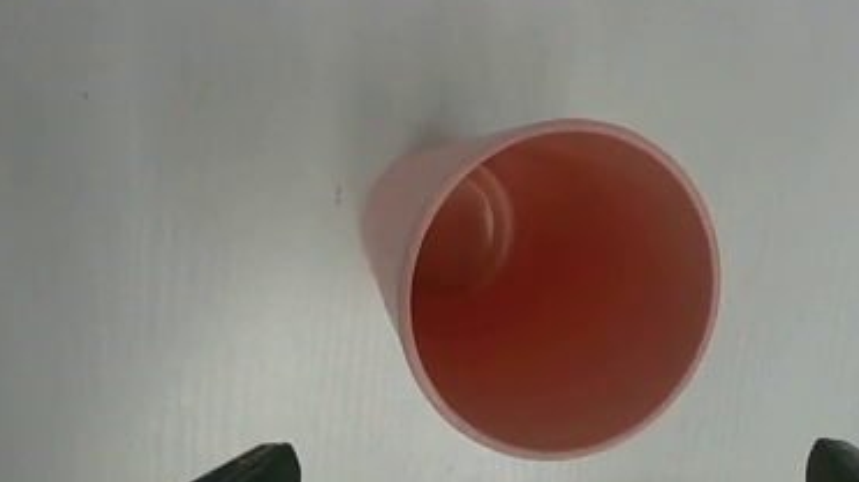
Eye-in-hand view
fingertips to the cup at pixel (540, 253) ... 19.0 cm
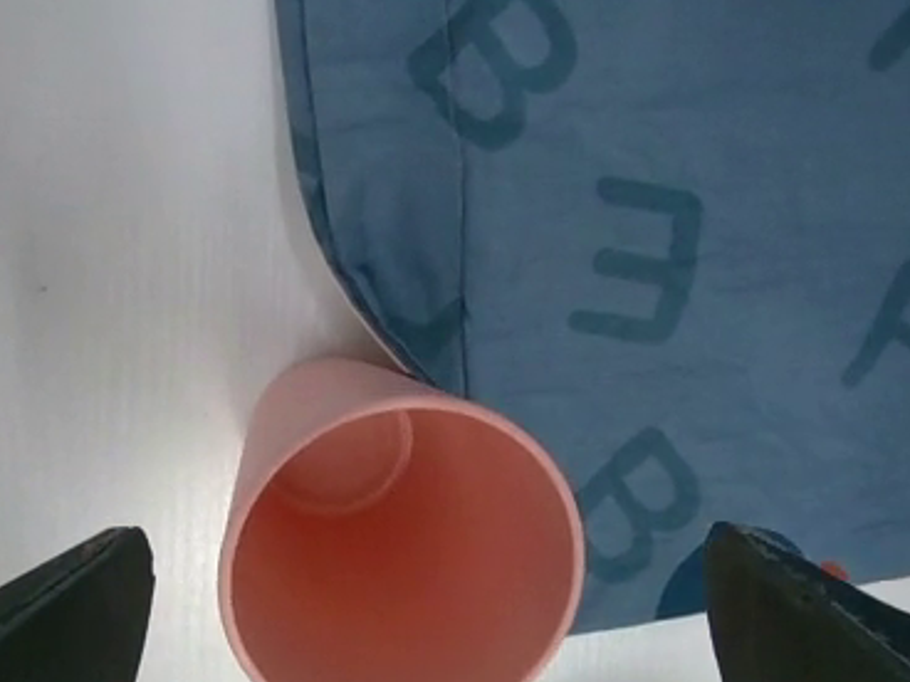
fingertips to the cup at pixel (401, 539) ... 16.7 cm
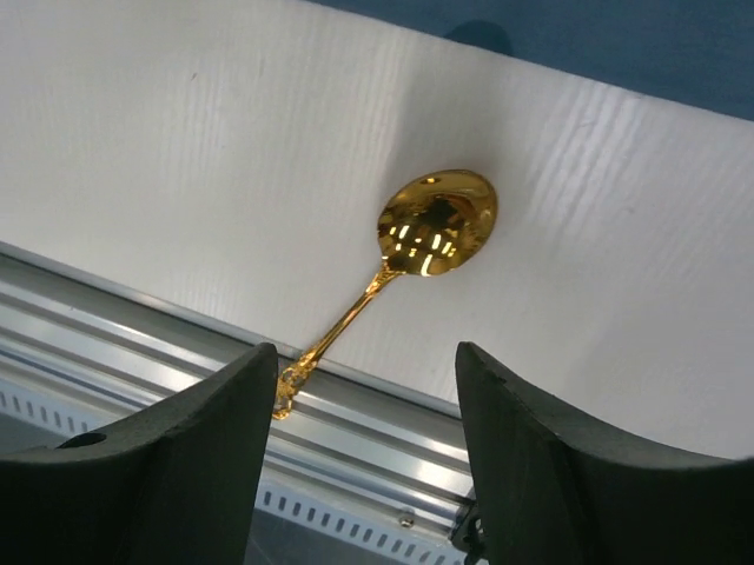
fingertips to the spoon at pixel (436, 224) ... 6.3 cm
